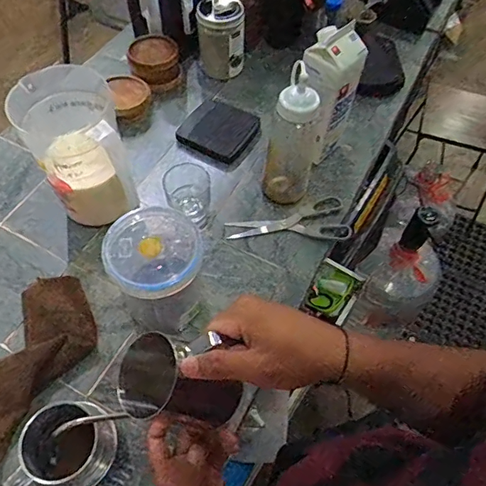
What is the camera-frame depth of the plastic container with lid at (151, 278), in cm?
59.5
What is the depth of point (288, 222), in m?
0.728
